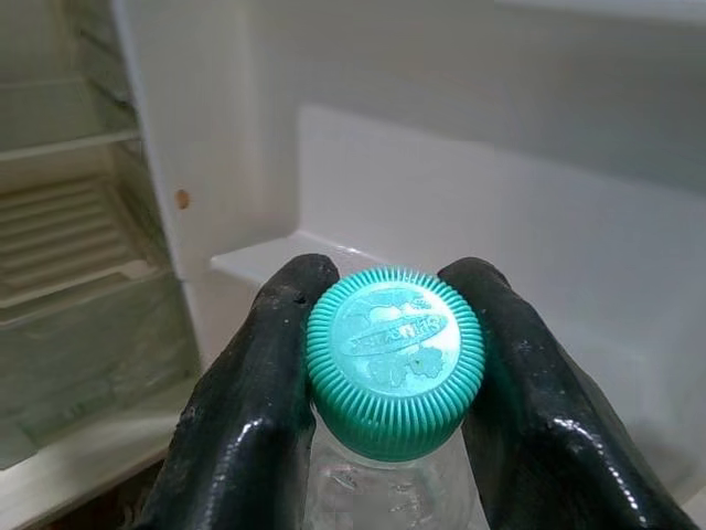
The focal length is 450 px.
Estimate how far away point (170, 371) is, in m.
0.68
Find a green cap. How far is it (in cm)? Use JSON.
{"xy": [395, 352], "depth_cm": 7.2}
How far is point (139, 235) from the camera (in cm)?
58.3
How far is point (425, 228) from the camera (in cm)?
30.2
